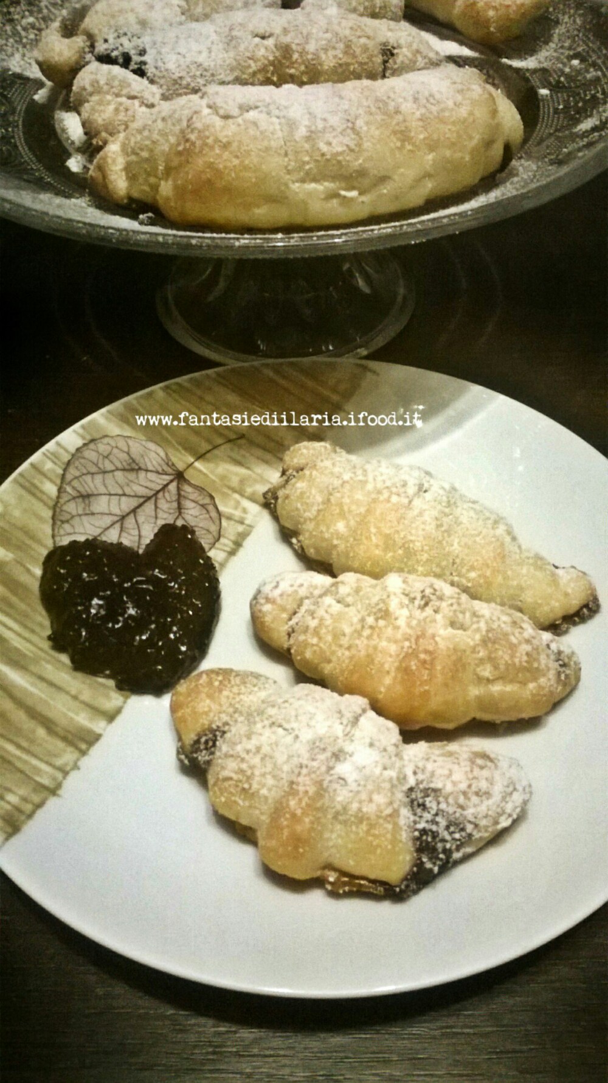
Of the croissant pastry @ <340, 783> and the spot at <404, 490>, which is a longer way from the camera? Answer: That's the spot at <404, 490>.
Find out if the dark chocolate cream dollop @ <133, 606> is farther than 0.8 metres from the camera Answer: No.
